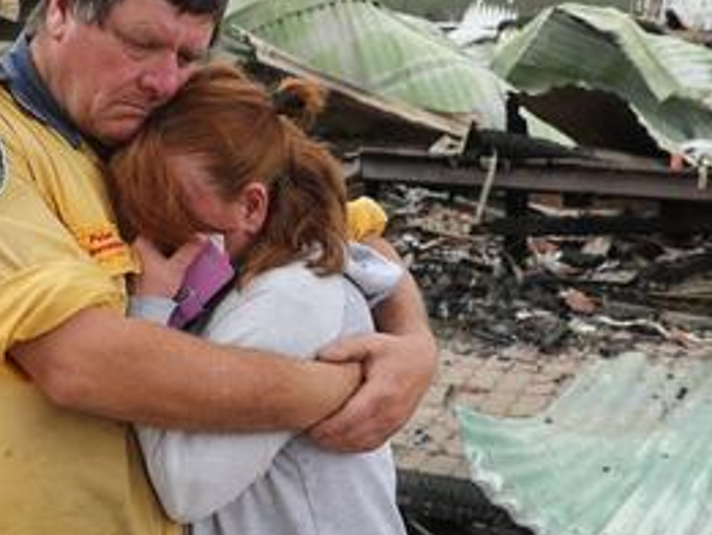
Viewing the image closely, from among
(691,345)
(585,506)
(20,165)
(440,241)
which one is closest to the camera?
(20,165)

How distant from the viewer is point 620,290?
24.9 ft

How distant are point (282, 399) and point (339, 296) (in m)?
0.20

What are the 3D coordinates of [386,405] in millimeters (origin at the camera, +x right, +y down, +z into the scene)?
(38, 177, 1691)

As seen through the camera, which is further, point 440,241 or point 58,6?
point 440,241

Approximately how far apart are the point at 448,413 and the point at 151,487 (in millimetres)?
4228

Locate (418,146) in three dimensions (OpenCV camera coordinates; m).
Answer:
(0.37, -0.72, 7.74)

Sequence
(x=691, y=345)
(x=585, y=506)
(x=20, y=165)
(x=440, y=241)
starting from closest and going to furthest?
(x=20, y=165), (x=585, y=506), (x=691, y=345), (x=440, y=241)

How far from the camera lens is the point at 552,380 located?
20.8 feet

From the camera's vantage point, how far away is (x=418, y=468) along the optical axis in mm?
5178

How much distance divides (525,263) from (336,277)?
247 inches

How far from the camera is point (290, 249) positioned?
67.7 inches

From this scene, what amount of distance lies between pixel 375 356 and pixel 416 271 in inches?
236

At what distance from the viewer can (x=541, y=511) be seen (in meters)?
4.13

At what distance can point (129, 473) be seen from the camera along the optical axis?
1645 mm

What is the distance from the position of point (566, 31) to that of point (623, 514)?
14.5 ft

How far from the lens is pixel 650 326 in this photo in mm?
7111

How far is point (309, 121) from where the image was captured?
1850 mm

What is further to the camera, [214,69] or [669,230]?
[669,230]

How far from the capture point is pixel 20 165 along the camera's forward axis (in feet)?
5.28

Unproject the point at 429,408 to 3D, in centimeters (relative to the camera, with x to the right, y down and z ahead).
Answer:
(33, 63, 589)

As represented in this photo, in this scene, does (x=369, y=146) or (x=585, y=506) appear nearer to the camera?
(x=585, y=506)

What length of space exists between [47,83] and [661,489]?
10.1 ft
